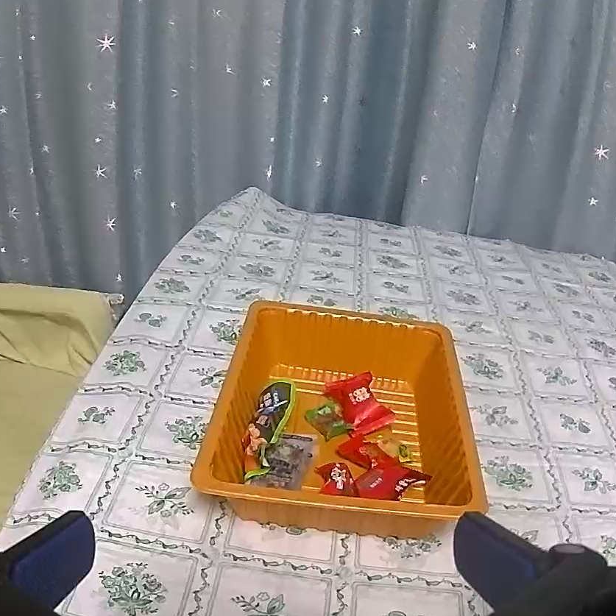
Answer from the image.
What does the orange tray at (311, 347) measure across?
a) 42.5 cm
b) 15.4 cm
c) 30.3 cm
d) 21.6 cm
d) 21.6 cm
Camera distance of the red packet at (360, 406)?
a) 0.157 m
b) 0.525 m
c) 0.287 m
b) 0.525 m
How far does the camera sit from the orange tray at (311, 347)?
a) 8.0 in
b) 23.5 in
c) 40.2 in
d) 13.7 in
b) 23.5 in
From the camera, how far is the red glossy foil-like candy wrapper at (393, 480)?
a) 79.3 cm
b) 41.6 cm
b) 41.6 cm
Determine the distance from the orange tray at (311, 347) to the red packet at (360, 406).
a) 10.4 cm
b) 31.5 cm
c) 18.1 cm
a) 10.4 cm
